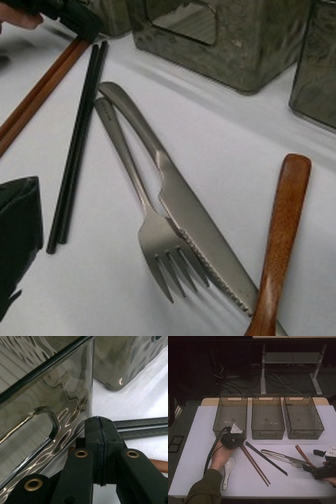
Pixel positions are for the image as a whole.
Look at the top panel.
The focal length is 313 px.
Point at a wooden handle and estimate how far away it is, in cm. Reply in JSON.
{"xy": [283, 222], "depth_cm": 16.1}
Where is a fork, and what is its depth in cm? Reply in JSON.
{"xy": [157, 240], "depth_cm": 16.8}
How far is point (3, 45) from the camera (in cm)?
38.0
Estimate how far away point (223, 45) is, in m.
0.232
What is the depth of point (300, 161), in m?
0.184
